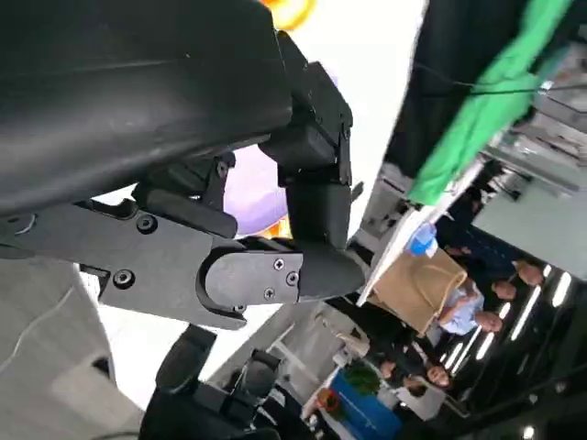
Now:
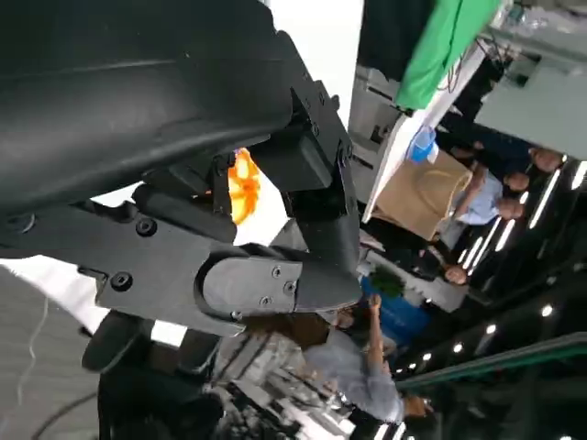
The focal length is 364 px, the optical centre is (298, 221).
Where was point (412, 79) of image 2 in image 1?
[425, 178]
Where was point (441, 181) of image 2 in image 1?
[437, 276]
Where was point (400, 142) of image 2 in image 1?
[405, 231]
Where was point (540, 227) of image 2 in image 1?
[521, 341]
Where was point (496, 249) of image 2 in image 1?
[476, 358]
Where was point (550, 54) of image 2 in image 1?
[540, 177]
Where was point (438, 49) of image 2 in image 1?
[451, 156]
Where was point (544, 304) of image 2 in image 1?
[524, 425]
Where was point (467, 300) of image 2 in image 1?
[444, 409]
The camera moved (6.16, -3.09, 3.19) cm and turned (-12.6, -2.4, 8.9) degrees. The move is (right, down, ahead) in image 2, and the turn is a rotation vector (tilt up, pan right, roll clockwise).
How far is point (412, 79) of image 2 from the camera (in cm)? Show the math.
In image 1: (425, 178)
Lens distortion: small
With the camera's turn undone = (425, 178) rotated by (12.6, 2.4, -8.9) degrees = (435, 70)
Disparity in x = 435 - 412 = 23 px
Pixels from centre = 435 - 298 = 137 px
Depth = (focal length * move right - pixels from centre * move ahead) / disparity = (364 * 6.16 - 137 * 3.19) / 23 = (2242.24 - 437.03) / 23 = 1805.21 / 23 = 78.5 cm
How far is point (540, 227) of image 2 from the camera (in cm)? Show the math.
In image 1: (521, 341)
Lens distortion: small
With the camera's turn undone = (521, 341) rotated by (12.6, 2.4, -8.9) degrees = (544, 223)
Disparity in x = 544 - 540 = 4 px, too small to triangulate
Depth by eye ≈ 441.6 cm
